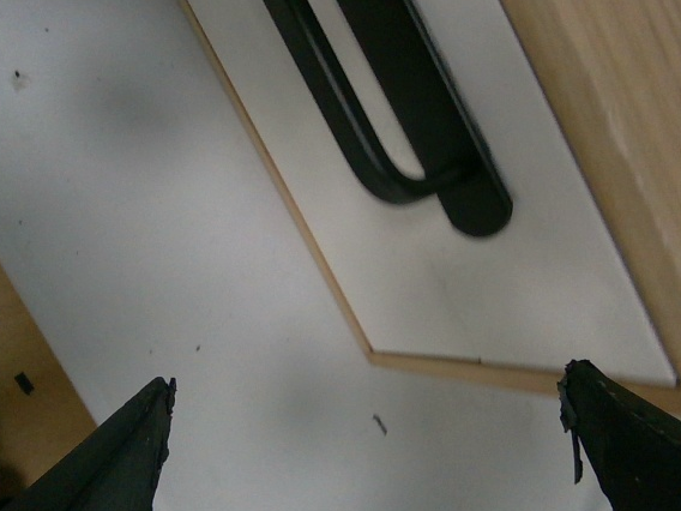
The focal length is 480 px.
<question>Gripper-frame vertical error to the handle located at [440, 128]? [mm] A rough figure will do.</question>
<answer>Up by 32 mm</answer>
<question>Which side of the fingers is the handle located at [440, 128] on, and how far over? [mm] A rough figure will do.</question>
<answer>Right by 35 mm</answer>
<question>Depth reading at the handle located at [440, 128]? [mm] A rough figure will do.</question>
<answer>Approximately 157 mm</answer>
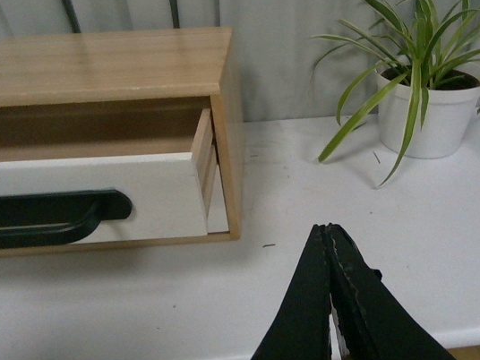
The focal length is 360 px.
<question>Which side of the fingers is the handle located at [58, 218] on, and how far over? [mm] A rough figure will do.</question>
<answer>Left by 165 mm</answer>
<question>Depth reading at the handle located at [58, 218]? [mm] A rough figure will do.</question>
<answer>Approximately 249 mm</answer>
